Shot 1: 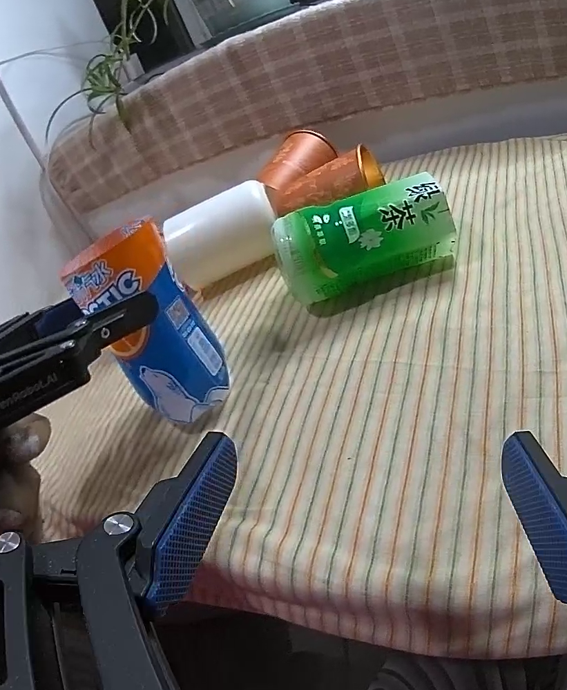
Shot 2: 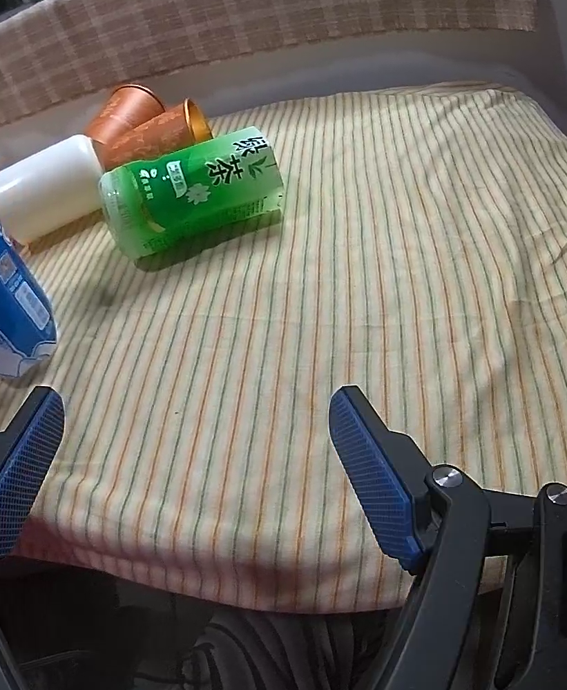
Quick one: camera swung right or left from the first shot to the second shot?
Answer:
Right.
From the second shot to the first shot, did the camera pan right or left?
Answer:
Left.
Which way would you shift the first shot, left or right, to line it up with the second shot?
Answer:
Left.
